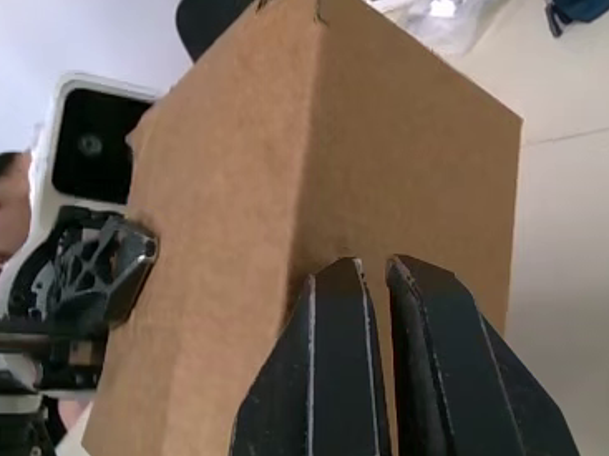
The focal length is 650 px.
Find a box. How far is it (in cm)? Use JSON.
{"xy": [306, 168], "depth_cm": 10.7}
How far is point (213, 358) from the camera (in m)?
0.116
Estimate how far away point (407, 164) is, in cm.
12.6
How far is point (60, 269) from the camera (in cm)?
19.5
